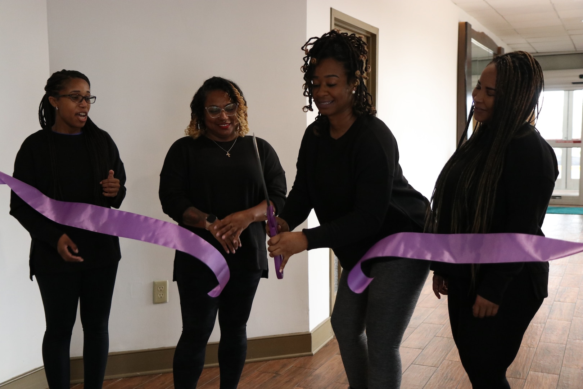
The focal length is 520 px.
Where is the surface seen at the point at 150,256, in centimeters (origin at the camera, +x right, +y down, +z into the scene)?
(-81, 36, 298)

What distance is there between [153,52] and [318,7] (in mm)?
1077

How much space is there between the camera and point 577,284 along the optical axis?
16.4 ft

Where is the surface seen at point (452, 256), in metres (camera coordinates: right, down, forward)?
(0.51, 0.19, 1.63)

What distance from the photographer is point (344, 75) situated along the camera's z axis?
1.76m

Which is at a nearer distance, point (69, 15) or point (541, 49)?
point (69, 15)

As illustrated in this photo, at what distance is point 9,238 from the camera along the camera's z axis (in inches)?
100

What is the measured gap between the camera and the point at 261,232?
7.63 ft

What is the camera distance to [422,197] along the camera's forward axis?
1904 mm

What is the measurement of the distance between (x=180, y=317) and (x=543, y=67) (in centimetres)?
1100

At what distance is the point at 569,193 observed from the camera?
11594 mm

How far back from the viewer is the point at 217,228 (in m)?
2.08

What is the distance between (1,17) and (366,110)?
1827 millimetres

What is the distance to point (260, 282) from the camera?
10.5 feet

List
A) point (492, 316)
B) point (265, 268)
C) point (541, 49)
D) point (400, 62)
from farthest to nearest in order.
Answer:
point (541, 49) → point (400, 62) → point (265, 268) → point (492, 316)

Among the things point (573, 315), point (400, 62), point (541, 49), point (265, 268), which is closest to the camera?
point (265, 268)

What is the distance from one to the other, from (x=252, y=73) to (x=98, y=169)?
4.02 ft

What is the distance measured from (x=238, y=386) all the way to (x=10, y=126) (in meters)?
1.77

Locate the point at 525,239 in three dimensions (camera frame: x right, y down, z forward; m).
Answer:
(0.67, 0.13, 1.48)

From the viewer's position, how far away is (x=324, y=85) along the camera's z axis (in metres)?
1.75

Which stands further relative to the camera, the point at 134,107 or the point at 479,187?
the point at 134,107

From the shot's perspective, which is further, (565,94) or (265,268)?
(565,94)

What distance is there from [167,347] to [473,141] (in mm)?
2162
